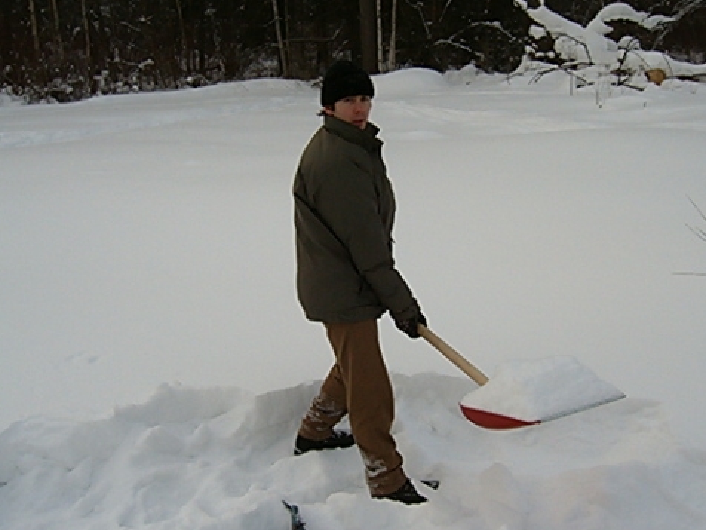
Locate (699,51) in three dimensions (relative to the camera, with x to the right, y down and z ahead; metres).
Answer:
(8.23, -5.07, 18.26)

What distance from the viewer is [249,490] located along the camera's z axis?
8.37 feet

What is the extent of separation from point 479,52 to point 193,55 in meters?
7.33

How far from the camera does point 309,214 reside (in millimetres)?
2381

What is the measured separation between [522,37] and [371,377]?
18.8 metres

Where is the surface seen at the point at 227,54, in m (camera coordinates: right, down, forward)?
(-3.20, -5.39, 20.10)

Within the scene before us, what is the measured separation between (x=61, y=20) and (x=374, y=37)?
26.1ft

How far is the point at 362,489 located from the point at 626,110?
8325mm

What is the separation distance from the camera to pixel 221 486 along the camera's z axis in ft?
8.47

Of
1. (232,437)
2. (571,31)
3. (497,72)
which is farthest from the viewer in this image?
(497,72)

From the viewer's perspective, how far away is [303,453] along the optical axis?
2.80m

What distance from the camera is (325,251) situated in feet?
7.79

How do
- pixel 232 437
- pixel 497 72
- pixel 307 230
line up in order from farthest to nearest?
1. pixel 497 72
2. pixel 232 437
3. pixel 307 230

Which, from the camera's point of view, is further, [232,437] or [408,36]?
[408,36]

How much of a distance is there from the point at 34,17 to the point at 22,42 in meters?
1.43

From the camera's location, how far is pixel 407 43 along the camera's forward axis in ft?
65.6

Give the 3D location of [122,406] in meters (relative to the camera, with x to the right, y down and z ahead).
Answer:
(-0.88, 0.54, 3.00)

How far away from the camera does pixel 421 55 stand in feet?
65.5

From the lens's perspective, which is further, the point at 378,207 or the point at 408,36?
the point at 408,36

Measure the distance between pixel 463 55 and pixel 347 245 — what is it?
1903 centimetres

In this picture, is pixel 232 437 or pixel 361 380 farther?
pixel 232 437

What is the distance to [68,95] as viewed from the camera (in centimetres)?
1637

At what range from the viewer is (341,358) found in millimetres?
2452
